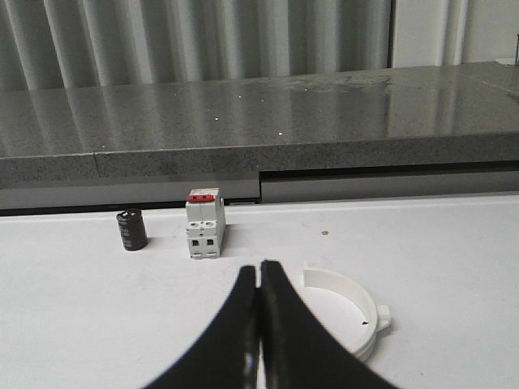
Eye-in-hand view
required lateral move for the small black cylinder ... Left.
